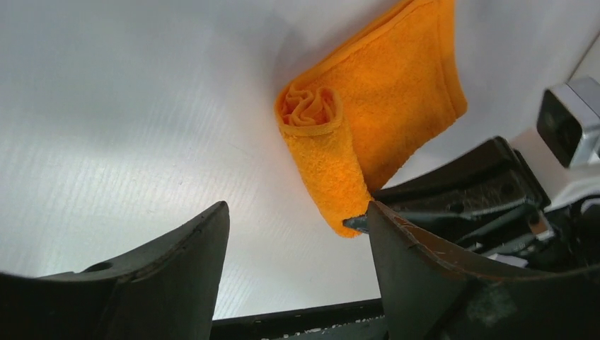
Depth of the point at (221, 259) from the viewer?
134 millimeters
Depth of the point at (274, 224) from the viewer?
245 millimeters
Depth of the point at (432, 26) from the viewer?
220 millimeters
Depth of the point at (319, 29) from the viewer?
188 millimeters
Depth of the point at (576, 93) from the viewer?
183 millimeters
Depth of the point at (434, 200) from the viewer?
222 millimeters
